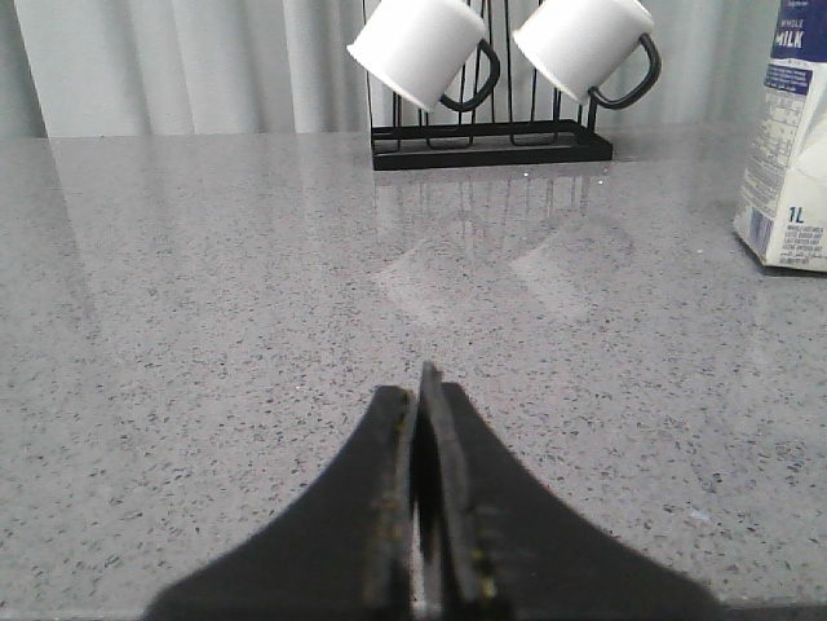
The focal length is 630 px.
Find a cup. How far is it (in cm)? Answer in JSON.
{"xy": [575, 42], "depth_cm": 52.9}
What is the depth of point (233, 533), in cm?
19.9
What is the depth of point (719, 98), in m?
0.779
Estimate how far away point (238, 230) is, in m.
0.449
